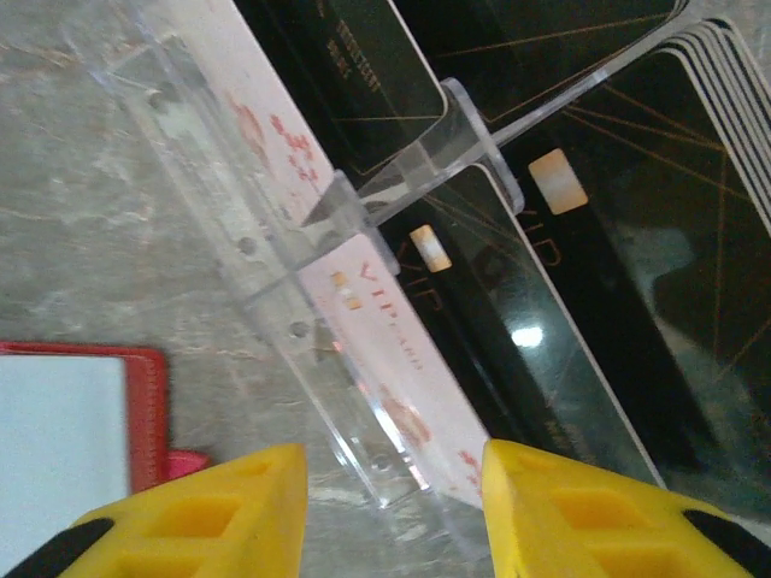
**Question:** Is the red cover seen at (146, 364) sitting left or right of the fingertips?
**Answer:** I'm going with left.

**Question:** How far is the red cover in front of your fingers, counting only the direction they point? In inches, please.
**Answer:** Still 3.1 in.

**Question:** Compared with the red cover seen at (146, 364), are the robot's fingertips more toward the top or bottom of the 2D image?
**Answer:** The robot's fingertips are closer to the bottom edge than the red cover seen at (146, 364).

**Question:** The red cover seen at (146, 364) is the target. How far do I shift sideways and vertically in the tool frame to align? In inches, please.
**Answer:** The gripper should go 3.7 in left and 1.3 in down.

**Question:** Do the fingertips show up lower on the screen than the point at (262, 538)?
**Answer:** No.

